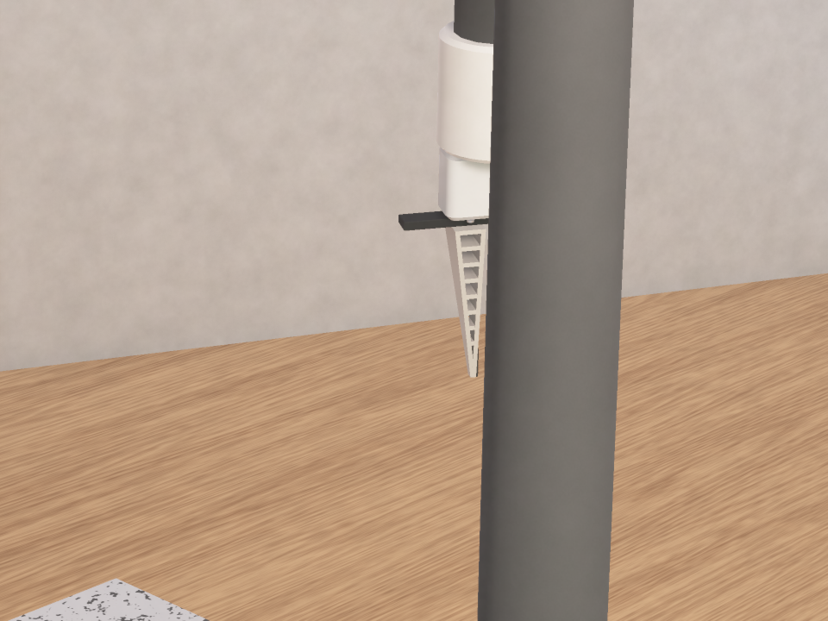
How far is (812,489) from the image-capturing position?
3.44 metres

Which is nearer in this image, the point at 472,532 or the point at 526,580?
the point at 526,580

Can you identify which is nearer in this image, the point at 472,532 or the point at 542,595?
the point at 542,595

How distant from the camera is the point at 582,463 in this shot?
88.5cm

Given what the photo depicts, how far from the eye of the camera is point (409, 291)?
13.644ft

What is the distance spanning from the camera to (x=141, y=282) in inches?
154.95

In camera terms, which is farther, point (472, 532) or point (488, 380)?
point (472, 532)

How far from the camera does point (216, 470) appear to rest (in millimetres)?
3467

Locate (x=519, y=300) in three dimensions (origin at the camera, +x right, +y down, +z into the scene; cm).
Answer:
(4.1, -0.4, 87.1)

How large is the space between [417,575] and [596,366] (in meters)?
2.26

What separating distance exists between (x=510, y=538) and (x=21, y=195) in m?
3.00

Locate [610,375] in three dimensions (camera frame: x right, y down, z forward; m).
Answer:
(0.078, 0.026, 0.886)

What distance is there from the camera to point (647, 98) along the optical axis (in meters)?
4.25

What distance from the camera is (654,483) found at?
135.94 inches

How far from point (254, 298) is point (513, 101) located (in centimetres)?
319.6

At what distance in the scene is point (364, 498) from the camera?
3.37 meters

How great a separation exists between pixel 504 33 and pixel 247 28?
3.06 m

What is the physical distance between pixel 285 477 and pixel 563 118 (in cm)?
263.0

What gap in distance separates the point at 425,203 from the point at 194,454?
81.5 centimetres

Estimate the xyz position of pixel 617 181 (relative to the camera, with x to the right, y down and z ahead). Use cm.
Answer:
(7.9, -5.0, 86.7)

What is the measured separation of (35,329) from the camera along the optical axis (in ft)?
12.74
